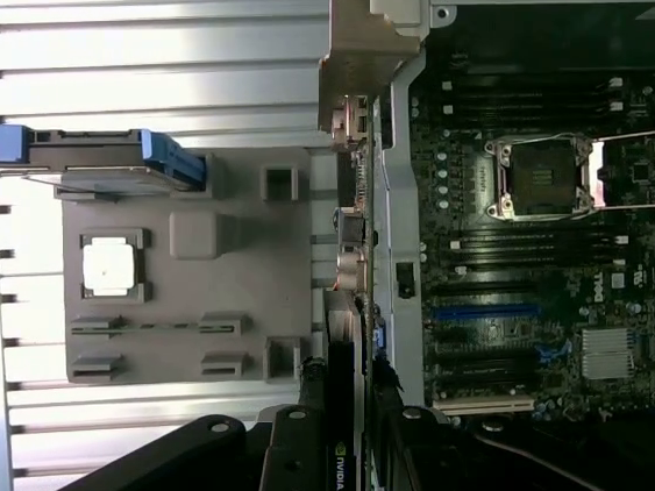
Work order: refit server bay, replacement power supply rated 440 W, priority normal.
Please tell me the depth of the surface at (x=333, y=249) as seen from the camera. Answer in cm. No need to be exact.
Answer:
approx. 41 cm
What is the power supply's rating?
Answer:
440 W
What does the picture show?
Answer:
A black gripper holds an NVIDIA card upright between a grey tray of computer parts and a motherboard.
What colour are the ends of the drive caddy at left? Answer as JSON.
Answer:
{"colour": "blue"}
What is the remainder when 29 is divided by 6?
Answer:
5
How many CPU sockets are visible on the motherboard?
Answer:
One
